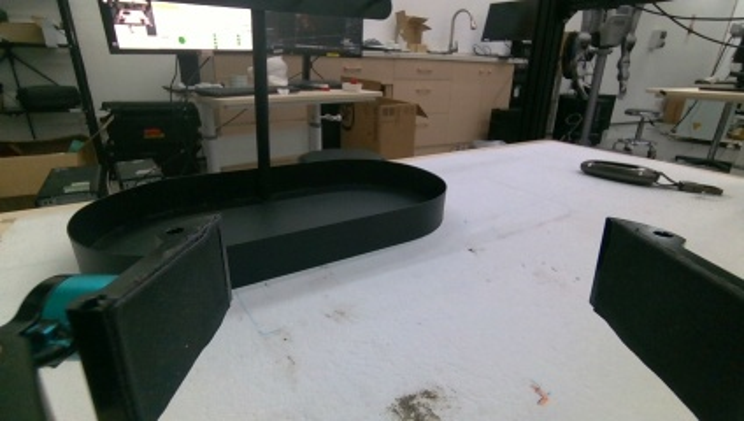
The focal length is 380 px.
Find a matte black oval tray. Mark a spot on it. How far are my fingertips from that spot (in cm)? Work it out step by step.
Where the fingertips would meet: at (404, 235), depth ≈ 11.4 cm
Matte black oval tray: at (339, 209), depth ≈ 37.0 cm
Ahead = object depth − fingertip depth = 37.0 − 11.4 = 25.6 cm
Right of the fingertips ≈ -4.1 cm
Down from the fingertips ≈ -0.8 cm
Straight-line distance = √(ahead² + right² + down²) = √(25.6² + (-4.1)² + (-0.8)²) = 25.9 cm
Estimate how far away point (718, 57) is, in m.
3.56
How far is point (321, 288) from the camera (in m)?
0.24
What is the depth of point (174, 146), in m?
2.38
